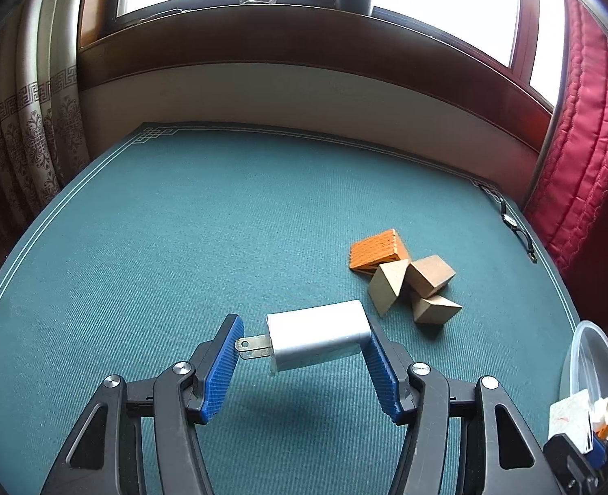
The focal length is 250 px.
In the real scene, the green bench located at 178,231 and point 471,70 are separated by 51.2 centimeters, point to point.
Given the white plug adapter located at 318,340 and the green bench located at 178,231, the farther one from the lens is the green bench.
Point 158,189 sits 24.1 centimeters from the camera.
